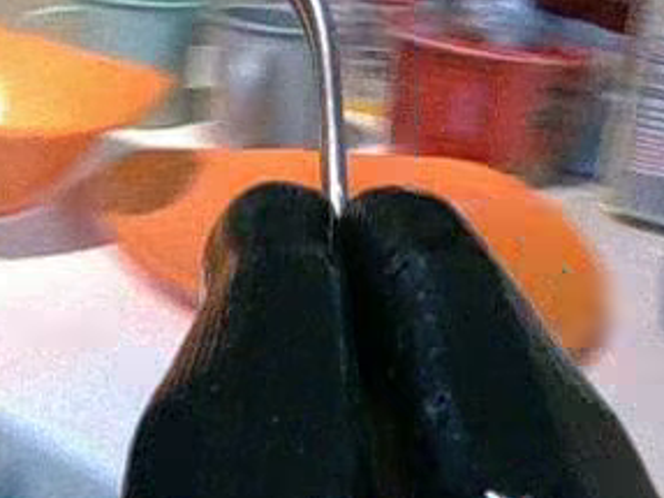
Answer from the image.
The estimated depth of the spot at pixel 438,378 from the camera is 66 millimetres.
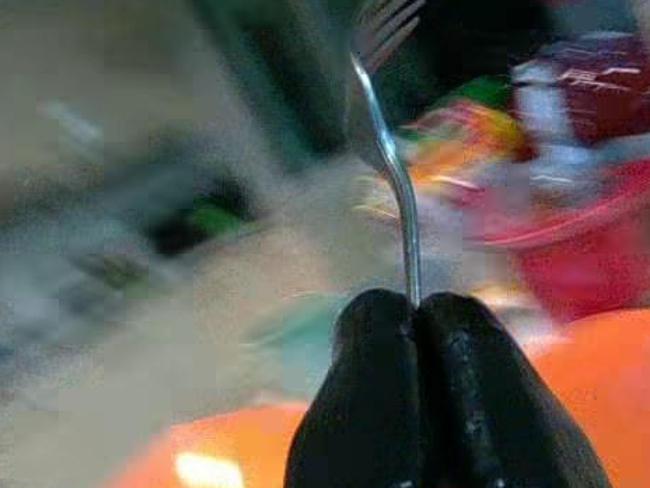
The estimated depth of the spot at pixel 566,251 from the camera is 313 millimetres.
